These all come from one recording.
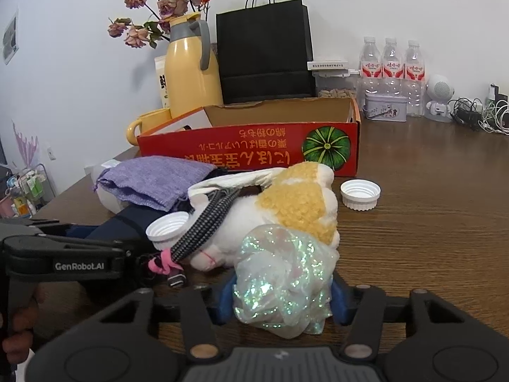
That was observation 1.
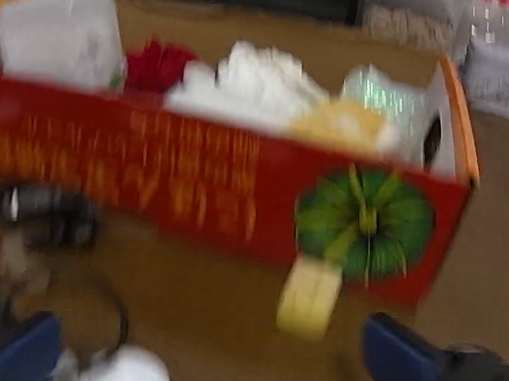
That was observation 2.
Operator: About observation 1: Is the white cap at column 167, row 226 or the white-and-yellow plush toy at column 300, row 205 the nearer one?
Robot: The white-and-yellow plush toy.
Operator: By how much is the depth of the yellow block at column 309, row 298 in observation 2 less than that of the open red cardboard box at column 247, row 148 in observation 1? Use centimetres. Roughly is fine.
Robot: 12 cm.
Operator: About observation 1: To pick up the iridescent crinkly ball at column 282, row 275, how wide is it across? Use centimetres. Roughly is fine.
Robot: 4 cm.
